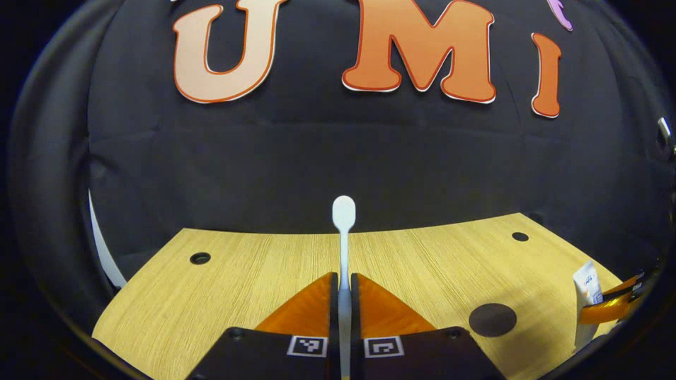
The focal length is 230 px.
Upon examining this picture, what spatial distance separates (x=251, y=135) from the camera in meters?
0.472

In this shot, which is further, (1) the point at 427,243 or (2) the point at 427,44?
(1) the point at 427,243

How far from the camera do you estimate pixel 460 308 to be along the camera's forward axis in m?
0.319

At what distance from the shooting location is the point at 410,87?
17.21 inches

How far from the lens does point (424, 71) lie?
0.412m

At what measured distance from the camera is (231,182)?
519 millimetres

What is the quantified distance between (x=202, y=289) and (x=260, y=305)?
0.139 meters

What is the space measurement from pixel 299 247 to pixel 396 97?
18.26 inches

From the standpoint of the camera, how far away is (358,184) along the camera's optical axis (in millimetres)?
538

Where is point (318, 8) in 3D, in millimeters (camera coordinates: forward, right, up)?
(348, -47, 456)

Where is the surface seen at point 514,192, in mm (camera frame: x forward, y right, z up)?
(585, 586, -23)

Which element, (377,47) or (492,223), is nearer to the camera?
(377,47)

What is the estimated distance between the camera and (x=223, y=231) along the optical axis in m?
0.586

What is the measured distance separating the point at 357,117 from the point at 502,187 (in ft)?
1.681

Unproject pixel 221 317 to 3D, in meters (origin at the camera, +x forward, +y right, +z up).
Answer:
(0.307, -0.208, -0.264)

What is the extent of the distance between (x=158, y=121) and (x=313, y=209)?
503 mm

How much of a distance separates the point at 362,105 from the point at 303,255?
0.411m

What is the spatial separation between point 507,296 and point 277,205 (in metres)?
0.586

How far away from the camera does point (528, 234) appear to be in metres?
0.493

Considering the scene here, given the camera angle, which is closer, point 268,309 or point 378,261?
point 268,309

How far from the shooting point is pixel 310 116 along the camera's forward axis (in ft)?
1.515
